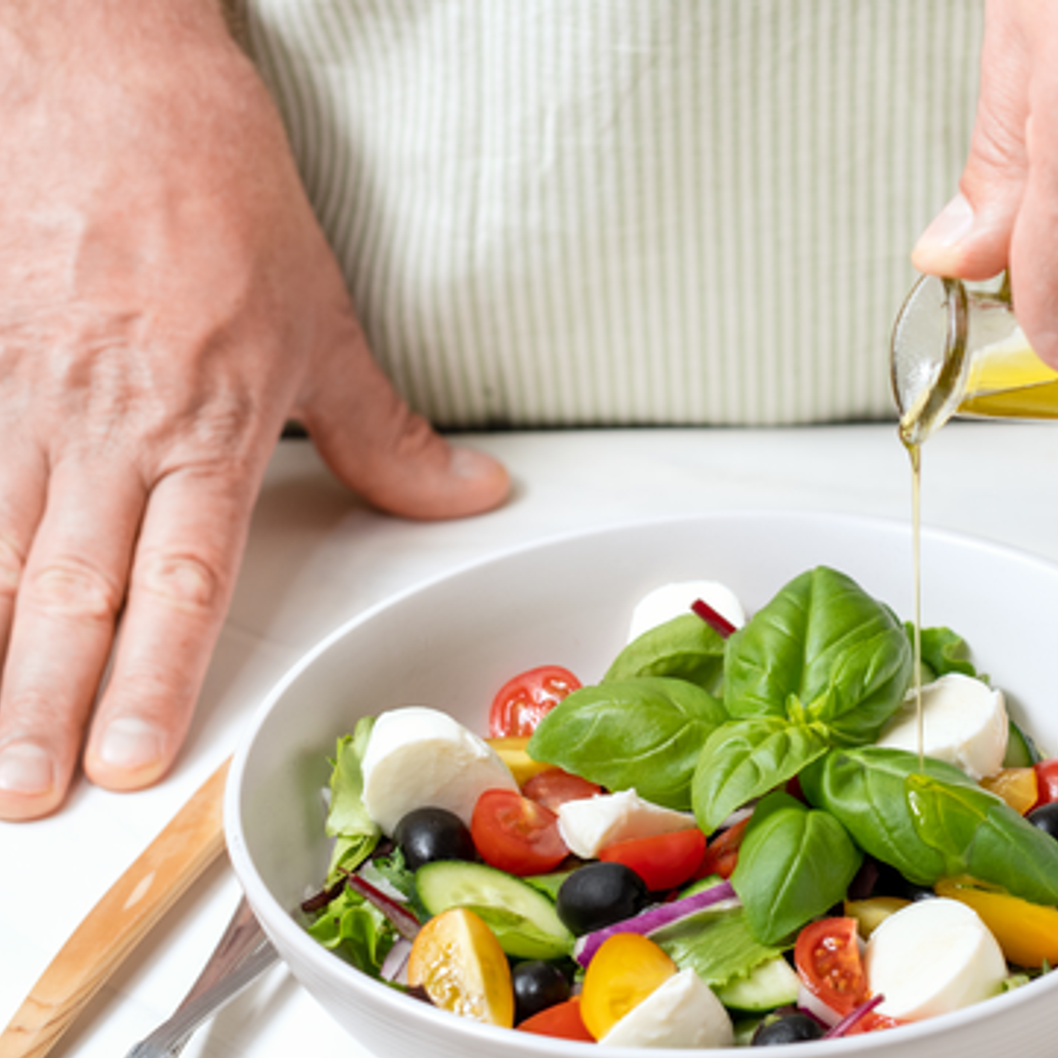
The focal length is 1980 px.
Estimate depth: the red onion slice at pixel x=655, y=918. In inches, please. Return JSON.
=> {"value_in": 16.0}
Not the pixel distance, the real one: how far is the point at x=332, y=36 from the red onion slice at pixel x=655, y=918, in inches? Return JSON.
=> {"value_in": 14.3}
Pick the nearer of the point at x=332, y=36 and the point at x=804, y=625. Return JSON.
=> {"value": "point at x=804, y=625"}
The point at x=24, y=423 — depth, in inches? Return JSON.
=> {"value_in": 22.6}
The point at x=1, y=842 is less than 50 inches from camera, true? Return JSON.
=> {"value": true}
